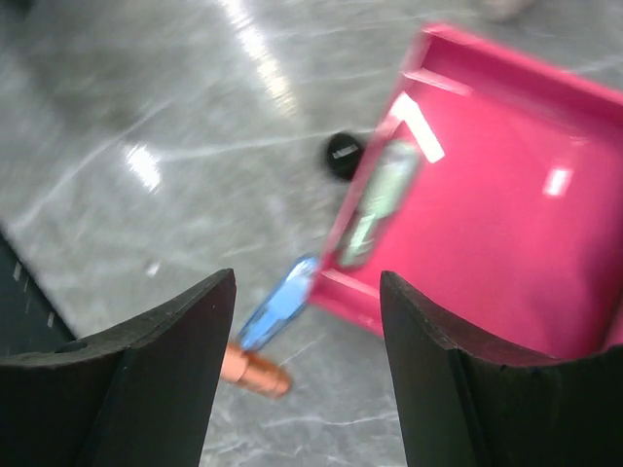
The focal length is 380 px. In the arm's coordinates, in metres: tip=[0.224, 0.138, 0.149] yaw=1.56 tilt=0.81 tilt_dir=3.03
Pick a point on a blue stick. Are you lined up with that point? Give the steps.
Blue stick: pixel (278, 304)
Where the gripper would land if lowered vertically: (295, 242)
Gap right in the image ~ -0.014 m
Gap up in the image ~ -0.043 m
Image right, in the arm's axes = (cos(yaw), sin(yaw)) = (cos(1.56), sin(1.56)) = (0.011, 1.000)
Image up, in the arm's axes = (-sin(yaw), cos(yaw)) = (-1.000, 0.011)
Move = gap right * image right + gap up * image up = -0.014 * (0.011, 1.000) + (-0.043) * (-1.000, 0.011) = (0.043, -0.014) m
Target = tip + move = (0.224, 0.138) + (0.043, -0.014) = (0.267, 0.124) m
Length of the move = sqrt(0.043**2 + (-0.014)**2) = 0.045 m
Lined up (within 0.02 m)? 0.045 >= 0.02, so no
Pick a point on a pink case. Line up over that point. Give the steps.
Pink case: pixel (487, 223)
Where the gripper would land if lowered vertically: (295, 242)
Gap right in the image ~ 0.118 m
Gap up in the image ~ 0.017 m
Image right, in the arm's axes = (cos(yaw), sin(yaw)) = (cos(1.56), sin(1.56)) = (0.011, 1.000)
Image up, in the arm's axes = (-sin(yaw), cos(yaw)) = (-1.000, 0.011)
Move = gap right * image right + gap up * image up = 0.118 * (0.011, 1.000) + 0.017 * (-1.000, 0.011) = (-0.016, 0.118) m
Target = tip + move = (0.224, 0.138) + (-0.016, 0.118) = (0.208, 0.256) m
Length of the move = sqrt((-0.016)**2 + 0.118**2) = 0.119 m
Lined up to begin with (within 0.02 m)? 0.119 >= 0.02, so no
